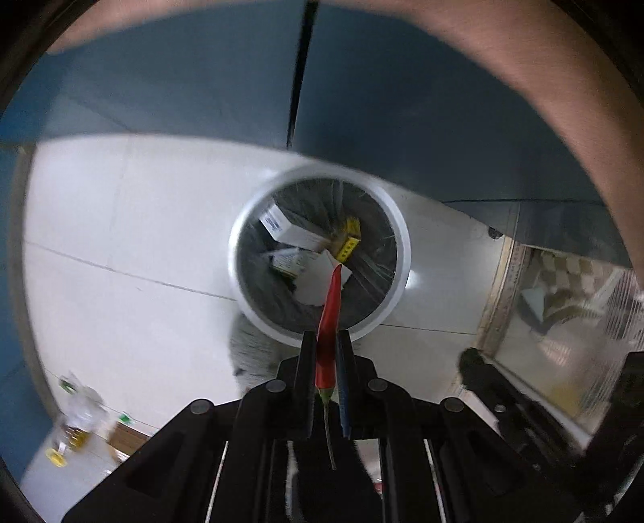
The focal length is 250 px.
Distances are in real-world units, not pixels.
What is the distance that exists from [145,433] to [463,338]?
1312mm

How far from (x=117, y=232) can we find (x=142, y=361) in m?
0.405

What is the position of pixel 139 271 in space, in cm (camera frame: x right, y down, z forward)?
(-50.3, -0.4, 53.6)

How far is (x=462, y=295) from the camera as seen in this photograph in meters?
0.712

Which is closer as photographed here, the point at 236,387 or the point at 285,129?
the point at 285,129

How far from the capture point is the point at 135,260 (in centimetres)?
52.8

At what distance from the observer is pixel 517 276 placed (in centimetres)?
67.9

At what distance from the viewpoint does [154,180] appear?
493 mm

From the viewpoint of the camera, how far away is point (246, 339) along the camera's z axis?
560 mm

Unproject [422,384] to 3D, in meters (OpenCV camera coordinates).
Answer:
(0.353, 0.398, 0.767)

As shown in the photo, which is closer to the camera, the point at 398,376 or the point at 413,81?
the point at 413,81

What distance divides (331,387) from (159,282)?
62.6 cm

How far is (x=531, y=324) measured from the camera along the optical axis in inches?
23.70

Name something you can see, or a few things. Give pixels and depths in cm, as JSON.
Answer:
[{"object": "white trash bin", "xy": [398, 237], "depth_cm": 35.1}, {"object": "red chili pepper", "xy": [329, 322], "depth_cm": 12.3}, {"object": "pale tiled floor", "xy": [120, 250], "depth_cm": 51.2}]

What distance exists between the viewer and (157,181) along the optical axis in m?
0.495

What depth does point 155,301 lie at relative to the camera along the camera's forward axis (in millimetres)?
560

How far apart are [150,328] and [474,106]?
0.813m

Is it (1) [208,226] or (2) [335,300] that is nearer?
(2) [335,300]
